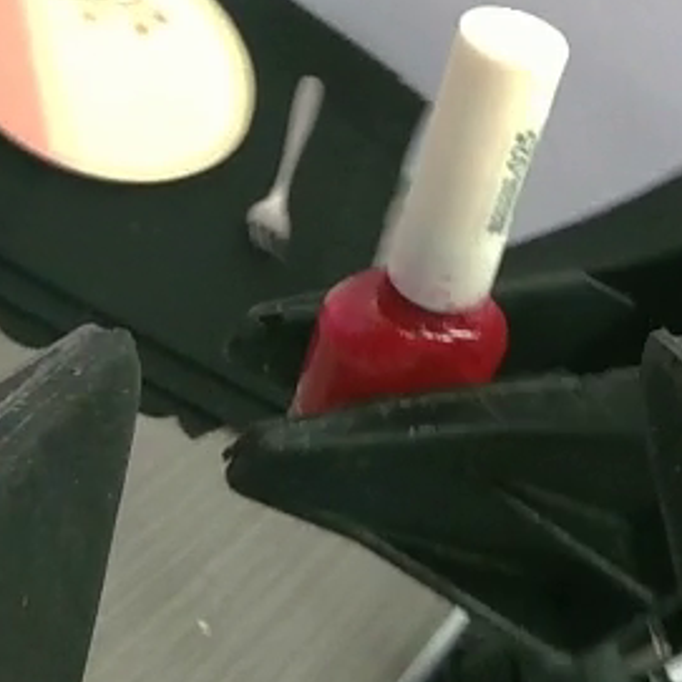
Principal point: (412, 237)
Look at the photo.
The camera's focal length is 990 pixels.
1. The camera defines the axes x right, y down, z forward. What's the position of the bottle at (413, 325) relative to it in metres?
(0.000, 0.014, 0.154)
